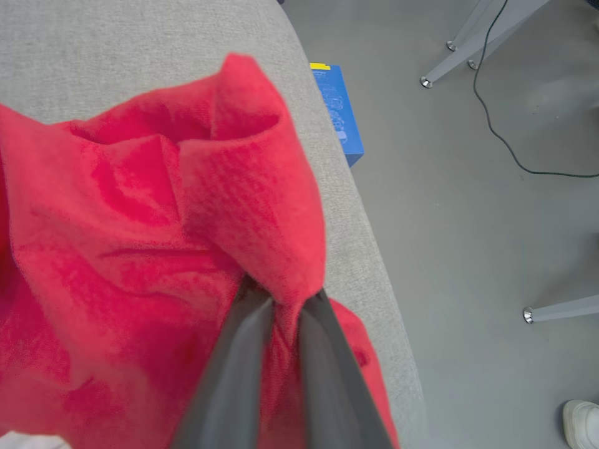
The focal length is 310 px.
I'm trying to tell which is farther from the camera, the surface at <5, 98> or the surface at <402, 54>. The surface at <402, 54>
The surface at <535, 209> and the surface at <390, 222>: which is further from the camera? The surface at <535, 209>
Estimate the distance between the camera and the surface at <312, 116>. (Unit: cm) A rough figure will do. Don't use digits. Twenty-seven centimetres
Work out how far the surface at <312, 116> is from the surface at <535, 209>. (Unit: cm) A rough figure will do. Don't use digits. One hundred nineteen centimetres
how far away is the surface at <48, 113> from the camera in this shot
(Unit: cm) A rough figure will do. Don't use digits. Seventeen centimetres
Straight-line distance, the surface at <402, 54> to the surface at <2, 33>? (Unit: cm) A rough figure will do. Don't use digits. One hundred thirty-one centimetres
